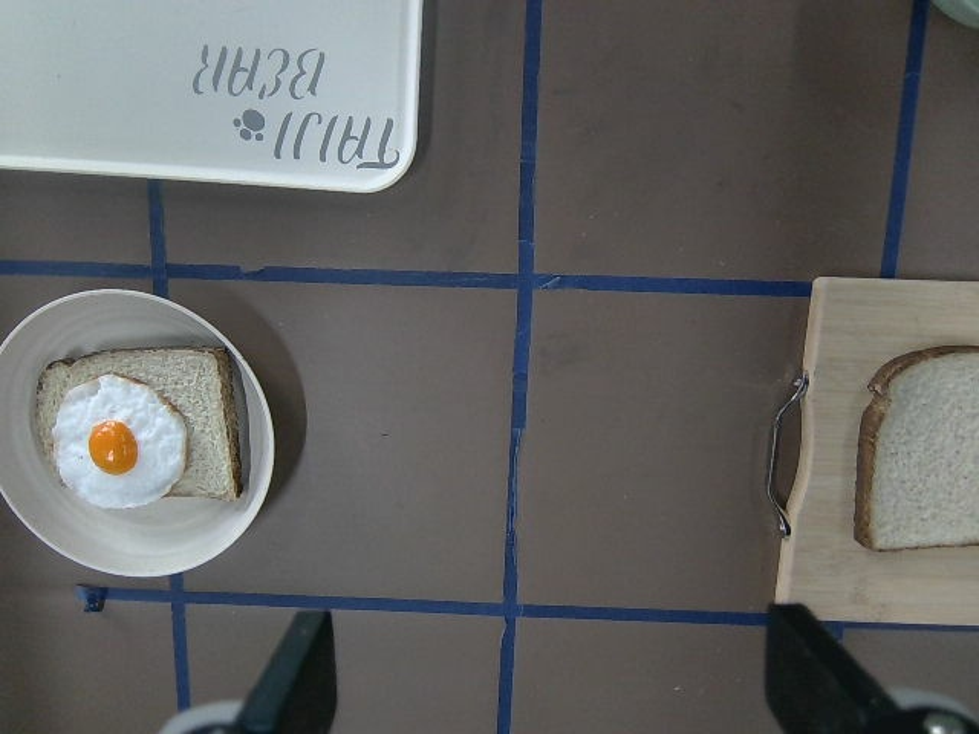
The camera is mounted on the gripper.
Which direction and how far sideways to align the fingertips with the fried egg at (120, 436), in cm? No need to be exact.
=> For the fried egg at (120, 436): 26 cm to the left.
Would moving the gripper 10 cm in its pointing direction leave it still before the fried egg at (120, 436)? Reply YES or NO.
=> YES
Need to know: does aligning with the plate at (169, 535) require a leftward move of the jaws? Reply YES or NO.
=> YES
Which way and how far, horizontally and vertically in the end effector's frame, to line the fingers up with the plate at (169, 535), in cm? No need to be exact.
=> The sideways and vertical offset from the gripper's axis to the plate at (169, 535) is 24 cm to the left and 10 cm down.
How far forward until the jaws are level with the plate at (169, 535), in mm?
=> 332 mm forward.
